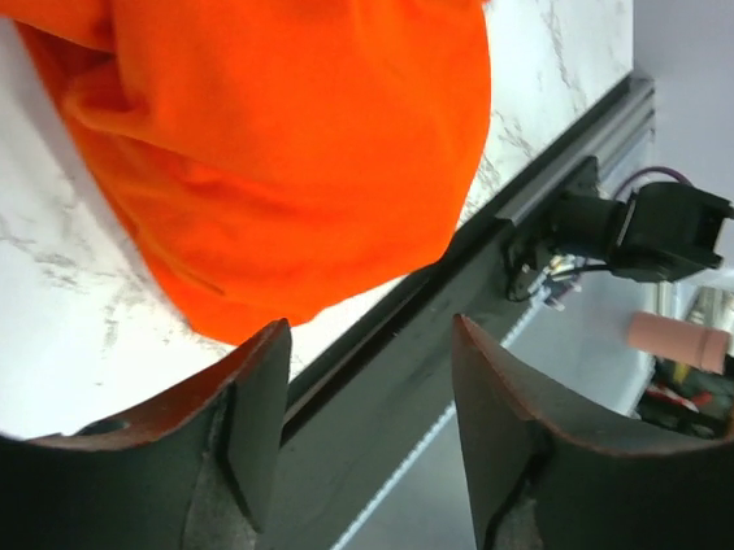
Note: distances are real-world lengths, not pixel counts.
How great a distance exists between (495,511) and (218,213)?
16.5 centimetres

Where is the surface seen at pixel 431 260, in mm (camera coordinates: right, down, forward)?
(40, -9, 314)

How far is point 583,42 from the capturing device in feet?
1.68

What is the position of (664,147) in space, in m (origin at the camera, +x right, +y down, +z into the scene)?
(0.430, -0.185, 0.720)

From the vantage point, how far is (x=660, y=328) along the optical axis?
799 mm

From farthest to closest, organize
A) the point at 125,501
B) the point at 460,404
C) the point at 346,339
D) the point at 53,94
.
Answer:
1. the point at 346,339
2. the point at 53,94
3. the point at 460,404
4. the point at 125,501

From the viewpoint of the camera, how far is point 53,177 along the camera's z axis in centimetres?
21.0

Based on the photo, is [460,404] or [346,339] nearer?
[460,404]

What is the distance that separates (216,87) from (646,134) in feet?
2.29

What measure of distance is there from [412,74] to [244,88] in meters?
0.10

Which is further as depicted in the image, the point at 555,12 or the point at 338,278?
the point at 555,12

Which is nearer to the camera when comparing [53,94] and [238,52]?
[238,52]

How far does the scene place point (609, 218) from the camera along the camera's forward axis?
0.48 metres

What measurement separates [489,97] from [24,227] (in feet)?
0.86

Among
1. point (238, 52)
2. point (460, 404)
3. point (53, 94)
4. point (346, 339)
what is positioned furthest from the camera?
point (346, 339)

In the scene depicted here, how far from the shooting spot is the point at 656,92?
685 millimetres

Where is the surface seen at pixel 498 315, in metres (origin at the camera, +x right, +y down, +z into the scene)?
(0.128, 0.040, 0.497)

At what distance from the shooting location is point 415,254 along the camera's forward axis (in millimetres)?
301

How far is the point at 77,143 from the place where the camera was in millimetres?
205

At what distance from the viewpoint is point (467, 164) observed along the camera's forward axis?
1.040ft

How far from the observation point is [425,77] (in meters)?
0.26

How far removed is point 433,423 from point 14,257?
349 mm

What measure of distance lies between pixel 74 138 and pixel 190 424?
0.577 ft
